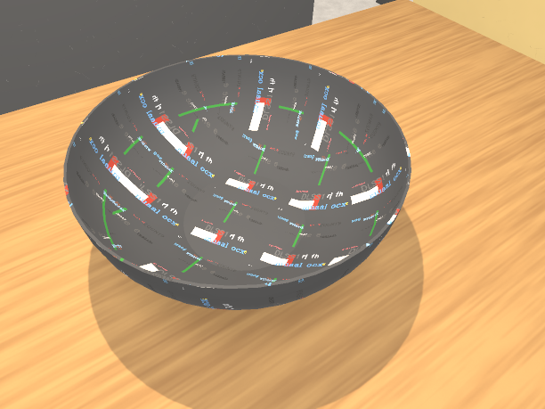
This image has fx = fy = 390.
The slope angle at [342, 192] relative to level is 39 deg.
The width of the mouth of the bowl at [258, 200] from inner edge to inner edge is 220 mm.
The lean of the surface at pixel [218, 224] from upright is 90 deg.
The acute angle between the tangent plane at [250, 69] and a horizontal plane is 85 deg.
